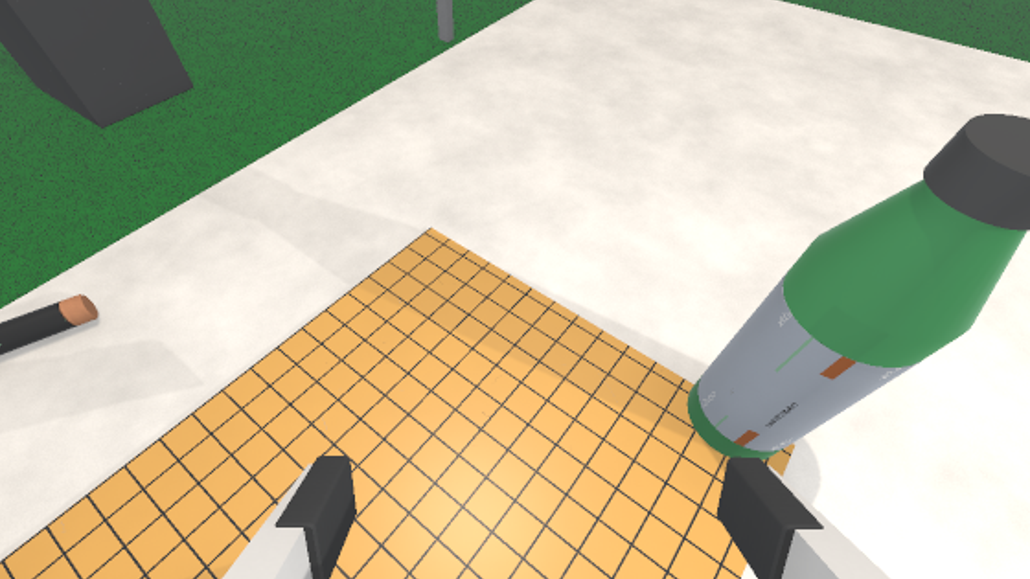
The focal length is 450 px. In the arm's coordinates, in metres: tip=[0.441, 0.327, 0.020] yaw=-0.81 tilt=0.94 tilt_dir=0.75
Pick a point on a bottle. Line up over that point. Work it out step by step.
Bottle: pixel (887, 285)
Spot straight below the gripper: (512, 557)
Gap right in the picture ≈ 0.105 m
Gap up in the picture ≈ 0.055 m
Picture right, in the arm's axes = (cos(yaw), sin(yaw)) = (cos(-0.81), sin(-0.81)) = (0.689, -0.724)
Picture up, in the arm's axes = (-sin(yaw), cos(yaw)) = (0.724, 0.689)
Move = gap right × picture right + gap up × picture up = 0.105 × (0.689, -0.724) + 0.055 × (0.724, 0.689) = (0.112, -0.038) m
Goal = tip + move = (0.441, 0.327) + (0.112, -0.038) = (0.553, 0.289) m
Length of the move = √(0.112² + (-0.038)²) = 0.118 m
Lined up to begin with (within 0.02 m)? 0.118 ≥ 0.02, so no
